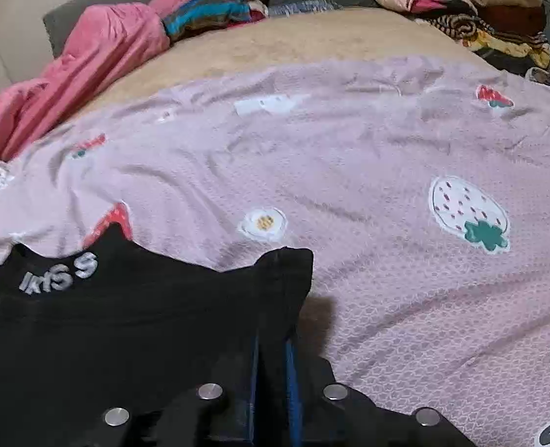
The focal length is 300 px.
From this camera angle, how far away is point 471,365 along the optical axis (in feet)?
0.358

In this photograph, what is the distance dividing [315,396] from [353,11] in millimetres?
1519

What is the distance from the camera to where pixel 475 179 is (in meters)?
0.201

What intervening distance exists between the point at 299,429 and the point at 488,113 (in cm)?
37.5

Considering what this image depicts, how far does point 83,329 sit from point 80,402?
4.8 cm

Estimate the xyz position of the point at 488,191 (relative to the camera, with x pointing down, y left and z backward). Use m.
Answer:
(-0.030, -0.165, -0.191)

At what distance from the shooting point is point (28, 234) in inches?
9.74

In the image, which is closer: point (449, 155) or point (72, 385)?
point (72, 385)

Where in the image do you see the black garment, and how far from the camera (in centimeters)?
(77, 343), 14.8 centimeters

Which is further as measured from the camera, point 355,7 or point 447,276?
point 355,7

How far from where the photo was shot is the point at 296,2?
4.316 feet

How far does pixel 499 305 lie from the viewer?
125 millimetres

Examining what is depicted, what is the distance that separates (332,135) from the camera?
0.266 metres

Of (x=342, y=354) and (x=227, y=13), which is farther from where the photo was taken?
(x=227, y=13)

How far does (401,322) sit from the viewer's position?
13.4 cm

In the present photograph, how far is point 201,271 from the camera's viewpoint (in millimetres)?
172

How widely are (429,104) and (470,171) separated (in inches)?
4.95

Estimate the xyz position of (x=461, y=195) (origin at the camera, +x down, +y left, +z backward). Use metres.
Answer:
(-0.025, -0.138, -0.191)

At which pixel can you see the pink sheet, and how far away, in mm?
(421, 304), 138 mm
